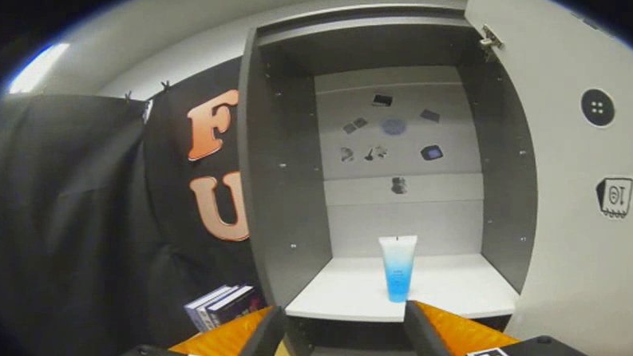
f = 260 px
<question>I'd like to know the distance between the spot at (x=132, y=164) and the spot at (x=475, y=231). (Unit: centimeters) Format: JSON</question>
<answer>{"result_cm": 133.3}</answer>
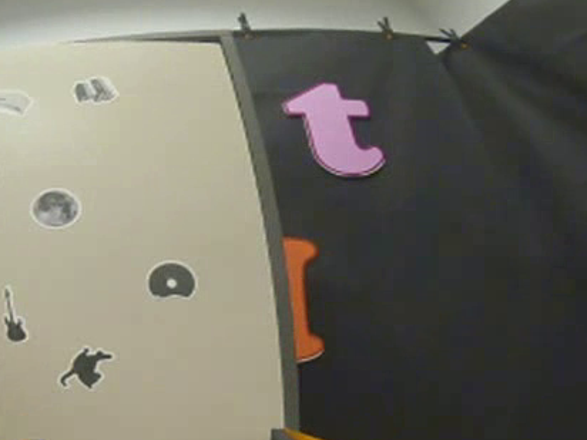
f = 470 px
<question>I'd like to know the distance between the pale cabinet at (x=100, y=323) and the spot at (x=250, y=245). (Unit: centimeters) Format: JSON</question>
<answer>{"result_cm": 17.6}</answer>
